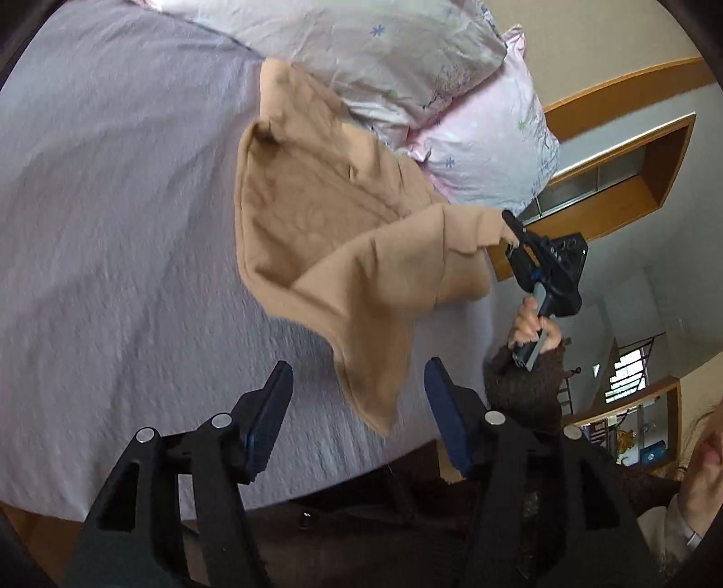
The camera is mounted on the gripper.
### Give the depth of the spot at (x=185, y=198) relative to the camera. Round it. Spell it out.
six inches

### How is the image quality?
Fairly clear, with wide-angle distortion

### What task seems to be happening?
Folding or spreading a tan cloth

### Tell me the distance from the viewpoint to the pillows @ (x=407, y=68). Round it. Spell it out.
twelve inches

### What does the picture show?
A tan cloth lies on a bed with a grayish sheet and floral pillows, while a person's hand holds a black gripper that pinches one corner of the cloth, and another gripper's black jaws are in the foreground.

